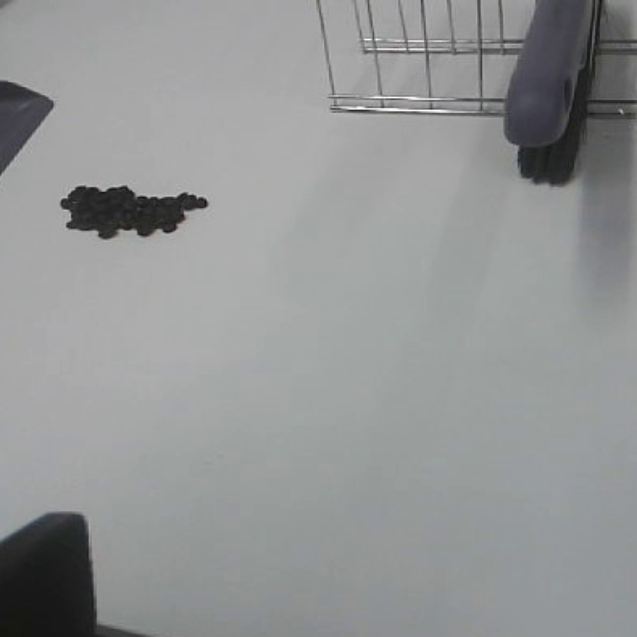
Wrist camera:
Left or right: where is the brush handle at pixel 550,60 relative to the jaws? Right
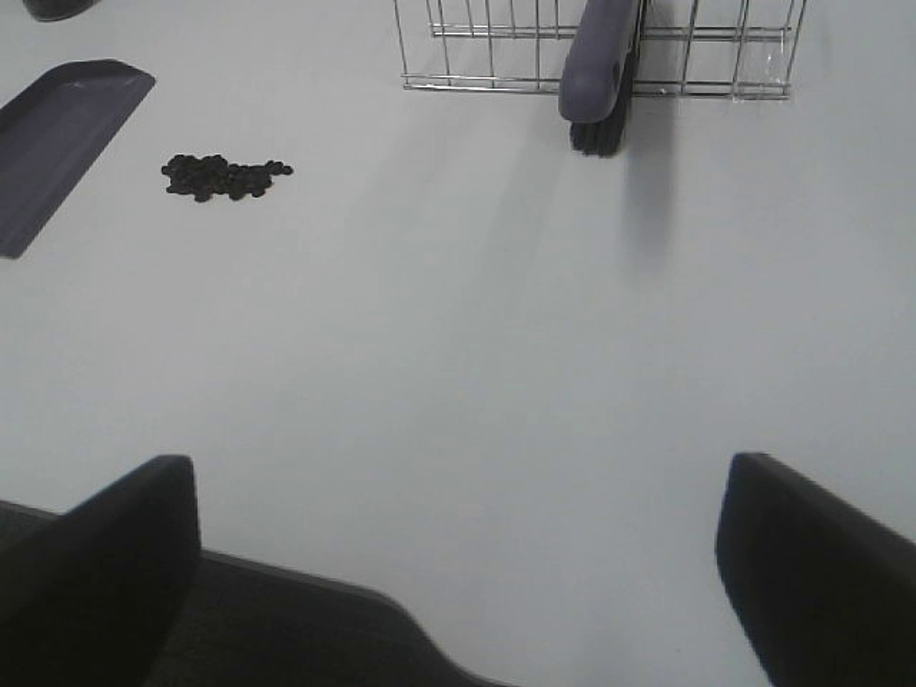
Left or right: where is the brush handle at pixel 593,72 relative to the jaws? Right
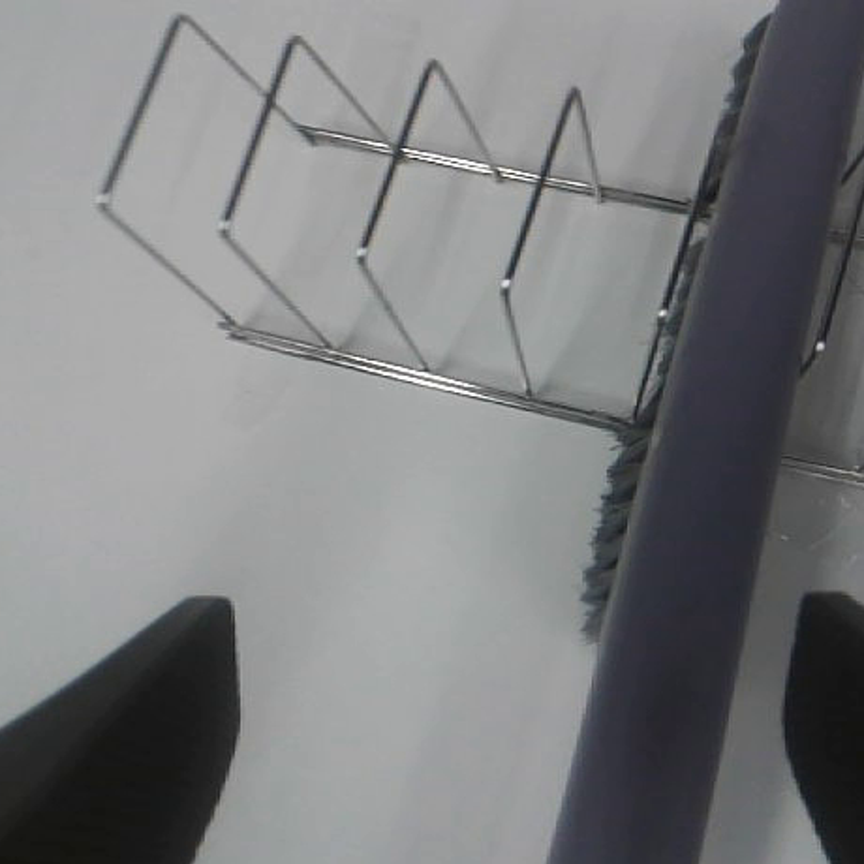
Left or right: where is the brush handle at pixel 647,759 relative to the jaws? Right
